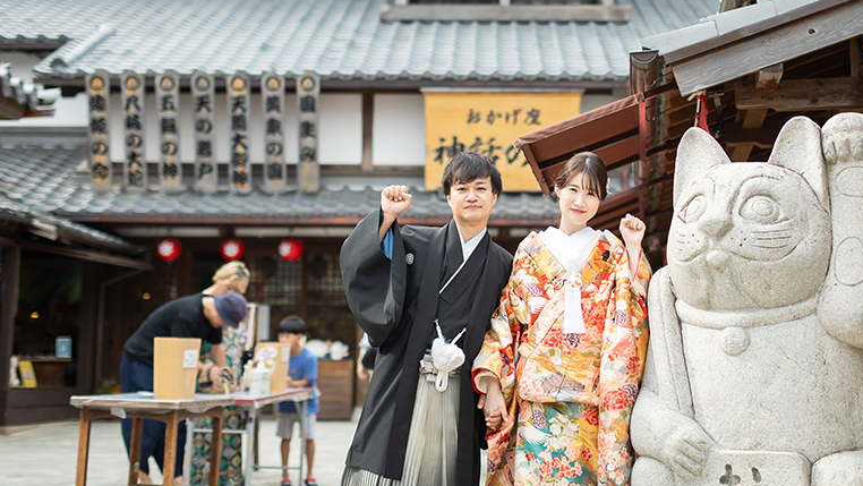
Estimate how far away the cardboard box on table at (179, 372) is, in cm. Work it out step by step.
Opposite edges: (177, 337), (177, 399)
Physical size: about 36.9 cm
Size in the image = 399 - 337 = 62 px
Focal length: about 990 px
Distance from the camera = focal length * physical size / size in the image = 990 * 36.9 / 62 = 589.2 cm
